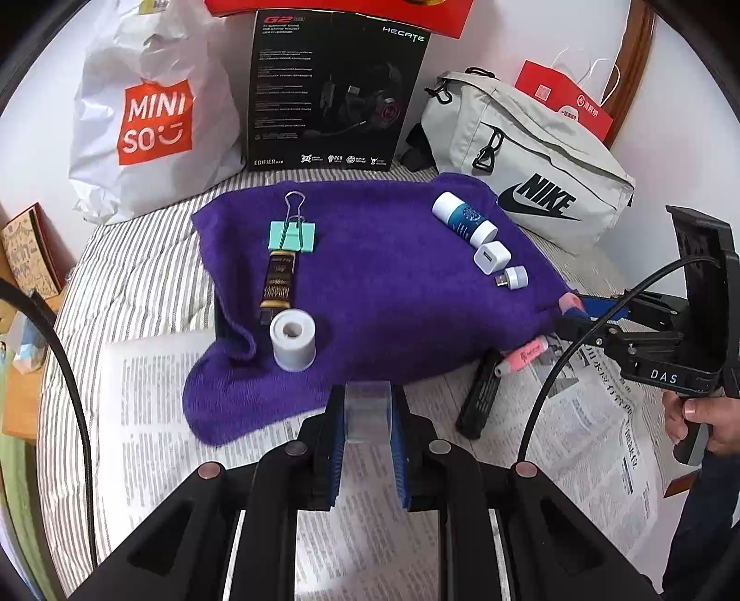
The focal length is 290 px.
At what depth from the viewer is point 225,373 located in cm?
14.2

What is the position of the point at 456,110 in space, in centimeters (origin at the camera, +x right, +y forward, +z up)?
(13.1, 30.8, 30.2)

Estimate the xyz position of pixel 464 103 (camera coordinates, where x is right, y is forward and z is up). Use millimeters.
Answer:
(133, 281, 291)

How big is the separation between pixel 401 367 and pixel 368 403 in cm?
8.2

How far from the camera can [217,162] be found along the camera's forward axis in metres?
0.272

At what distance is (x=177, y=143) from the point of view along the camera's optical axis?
19.6cm

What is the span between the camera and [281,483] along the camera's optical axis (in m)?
0.060

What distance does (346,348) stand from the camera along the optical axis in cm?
20.5

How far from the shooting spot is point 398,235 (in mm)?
291

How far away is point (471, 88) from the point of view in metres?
0.262

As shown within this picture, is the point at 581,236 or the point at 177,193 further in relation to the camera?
the point at 581,236

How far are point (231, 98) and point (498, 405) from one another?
41.9cm

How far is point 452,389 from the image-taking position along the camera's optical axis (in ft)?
0.675

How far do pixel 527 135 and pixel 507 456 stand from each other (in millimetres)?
395

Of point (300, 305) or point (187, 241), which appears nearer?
point (300, 305)

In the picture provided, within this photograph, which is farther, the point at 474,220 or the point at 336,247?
the point at 474,220

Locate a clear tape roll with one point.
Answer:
(368,413)

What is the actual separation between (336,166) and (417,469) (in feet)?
1.300
